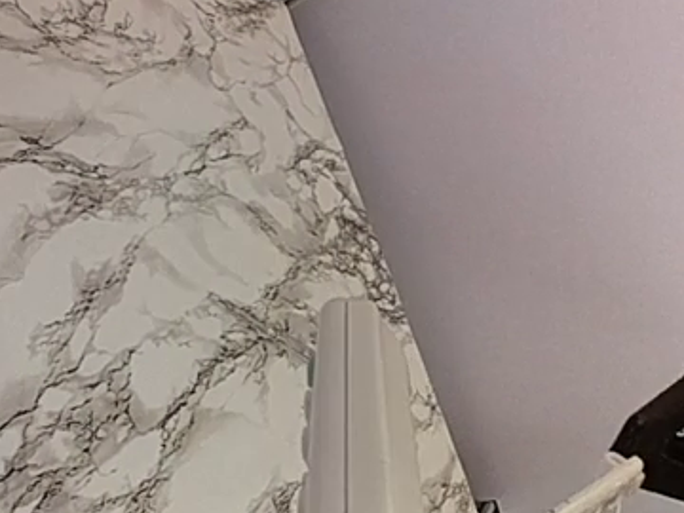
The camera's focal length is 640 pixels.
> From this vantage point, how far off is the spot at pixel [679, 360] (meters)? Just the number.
0.66
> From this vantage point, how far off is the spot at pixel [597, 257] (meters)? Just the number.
0.69
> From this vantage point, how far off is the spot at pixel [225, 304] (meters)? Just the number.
0.49
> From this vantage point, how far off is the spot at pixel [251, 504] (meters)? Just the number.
0.44
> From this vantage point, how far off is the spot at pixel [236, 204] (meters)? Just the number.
0.55
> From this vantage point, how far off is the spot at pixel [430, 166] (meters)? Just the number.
0.76
